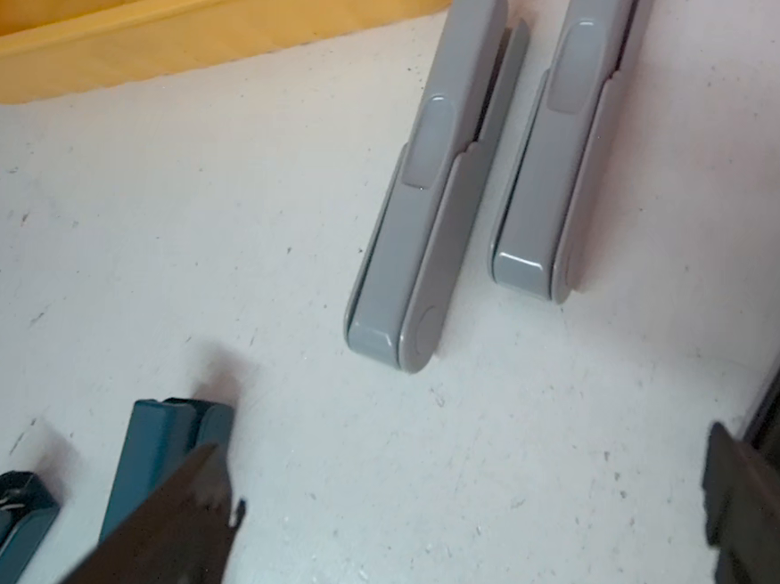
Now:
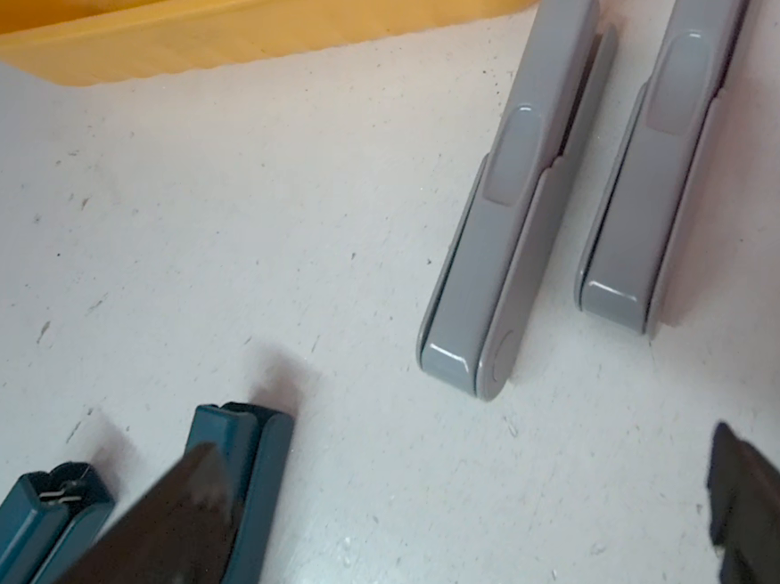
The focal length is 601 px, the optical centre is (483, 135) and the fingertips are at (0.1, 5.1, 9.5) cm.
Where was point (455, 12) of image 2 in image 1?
[378, 13]
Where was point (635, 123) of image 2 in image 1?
[538, 106]
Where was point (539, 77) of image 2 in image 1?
[451, 68]
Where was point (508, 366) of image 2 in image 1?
[433, 340]
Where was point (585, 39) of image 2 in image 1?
[494, 32]
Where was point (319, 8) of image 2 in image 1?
[247, 14]
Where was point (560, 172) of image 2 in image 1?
[475, 156]
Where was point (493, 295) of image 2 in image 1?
[413, 273]
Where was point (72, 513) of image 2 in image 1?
[15, 519]
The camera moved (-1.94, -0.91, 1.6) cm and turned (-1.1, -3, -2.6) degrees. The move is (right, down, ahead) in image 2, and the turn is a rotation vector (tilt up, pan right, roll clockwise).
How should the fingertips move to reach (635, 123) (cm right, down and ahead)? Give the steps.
Match in image 1: (538, 106)
Lens distortion: small
With the camera's turn undone = (538, 106) rotated by (1.1, 3, 2.6) degrees = (572, 97)
Disparity in x = 572 - 635 = -63 px
Pixels from centre = 572 - 483 = 89 px
Depth = (focal length × move right - pixels from centre × move ahead) / disparity = (601 × (-1.94) - 89 × 1.6) / (-63) = (-1165.94 - 142.4) / (-63) = -1308.34 / (-63) = 20.8 cm
Right of the camera = (x - centre x) × depth / focal length = (635 - 483) × 20.8 / 601 = 5.3 cm
Down from the camera = (y - centre y) × depth / focal length = (123 - 135) × 20.8 / 601 = -0.4 cm
Offset = (right, down, depth) - fingertips = (5.3, -0.4, 20.8) - (0.1, 5.1, 9.5) = (5.2, -5.5, 11.3) cm
Between the fingers? no
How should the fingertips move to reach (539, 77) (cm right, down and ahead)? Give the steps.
Match in image 1: (451, 68)
Lens distortion: small
With the camera's turn undone = (451, 68) rotated by (1.1, 3, 2.6) degrees = (486, 56)
Disparity in x = 486 - 539 = -53 px
Pixels from centre = 486 - 483 = 3 px
Depth = (focal length × move right - pixels from centre × move ahead) / disparity = (601 × (-1.94) - 3 × 1.6) / (-53) = (-1165.94 - 4.8) / (-53) = -1170.74 / (-53) = 22.1 cm
Right of the camera = (x - centre x) × depth / focal length = (539 - 483) × 22.1 / 601 = 2.1 cm
Down from the camera = (y - centre y) × depth / focal length = (77 - 135) × 22.1 / 601 = -2.1 cm
Offset = (right, down, depth) - fingertips = (2.1, -2.1, 22.1) - (0.1, 5.1, 9.5) = (2.0, -7.2, 12.6) cm
Between the fingers? no
